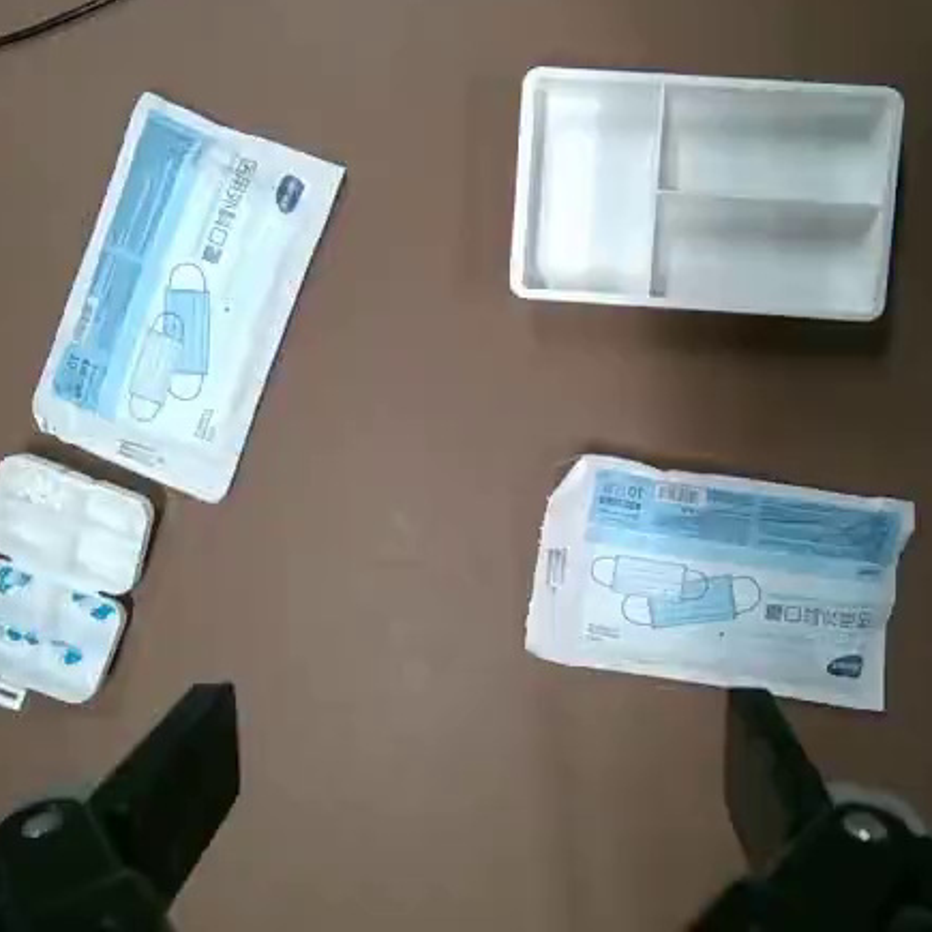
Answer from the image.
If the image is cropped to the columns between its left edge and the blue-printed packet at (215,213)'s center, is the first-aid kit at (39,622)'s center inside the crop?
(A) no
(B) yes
(B)
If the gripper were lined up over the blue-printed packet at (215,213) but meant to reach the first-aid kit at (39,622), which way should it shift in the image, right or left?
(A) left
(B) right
(A)
